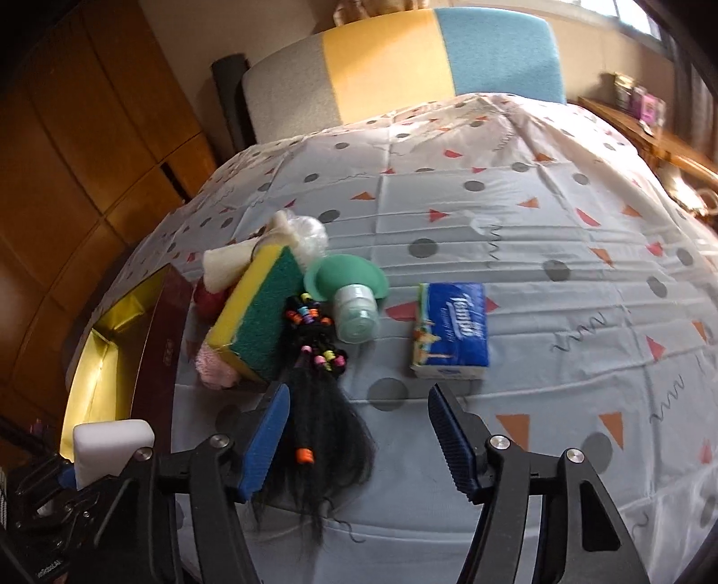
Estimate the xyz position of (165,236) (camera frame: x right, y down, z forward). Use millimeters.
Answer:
(-505, -204, 580)

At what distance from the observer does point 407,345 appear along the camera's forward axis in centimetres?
21.7

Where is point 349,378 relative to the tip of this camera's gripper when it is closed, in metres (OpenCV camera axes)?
(-0.007, 0.014, 0.084)

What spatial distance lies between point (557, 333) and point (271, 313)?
23.5cm

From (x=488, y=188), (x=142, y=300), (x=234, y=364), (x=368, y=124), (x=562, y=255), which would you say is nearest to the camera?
(x=234, y=364)

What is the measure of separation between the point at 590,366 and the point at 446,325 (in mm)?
129

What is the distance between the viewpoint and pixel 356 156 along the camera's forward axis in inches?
19.02

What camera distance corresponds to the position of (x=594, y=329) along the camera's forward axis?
0.17 metres

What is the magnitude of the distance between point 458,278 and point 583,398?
0.15 m

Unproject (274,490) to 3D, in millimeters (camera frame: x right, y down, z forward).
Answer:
(-61, 130, 167)

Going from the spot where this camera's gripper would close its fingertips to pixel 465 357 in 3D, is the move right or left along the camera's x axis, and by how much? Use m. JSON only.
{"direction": "right", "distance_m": 0.071}

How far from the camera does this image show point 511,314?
0.21 meters

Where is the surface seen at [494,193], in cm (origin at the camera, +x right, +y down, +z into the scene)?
(17.8, -15.6, 30.2)

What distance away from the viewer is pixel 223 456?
67mm

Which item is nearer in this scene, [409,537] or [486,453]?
[486,453]

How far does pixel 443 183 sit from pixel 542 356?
0.27 metres

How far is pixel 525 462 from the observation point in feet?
0.20

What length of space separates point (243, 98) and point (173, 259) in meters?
0.89

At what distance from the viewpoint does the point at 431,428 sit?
0.17m

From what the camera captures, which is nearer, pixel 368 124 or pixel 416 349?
pixel 416 349

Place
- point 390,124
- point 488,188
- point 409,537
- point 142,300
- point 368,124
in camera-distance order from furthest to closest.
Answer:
point 368,124
point 390,124
point 142,300
point 488,188
point 409,537

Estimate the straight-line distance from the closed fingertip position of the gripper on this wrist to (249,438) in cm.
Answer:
6.4

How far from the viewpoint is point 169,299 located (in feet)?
0.96

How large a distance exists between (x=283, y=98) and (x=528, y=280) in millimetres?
1017

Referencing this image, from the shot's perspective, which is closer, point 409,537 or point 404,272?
point 409,537

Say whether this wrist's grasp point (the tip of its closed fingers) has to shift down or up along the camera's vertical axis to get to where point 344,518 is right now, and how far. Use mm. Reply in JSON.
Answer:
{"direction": "down", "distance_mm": 99}

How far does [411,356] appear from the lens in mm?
211
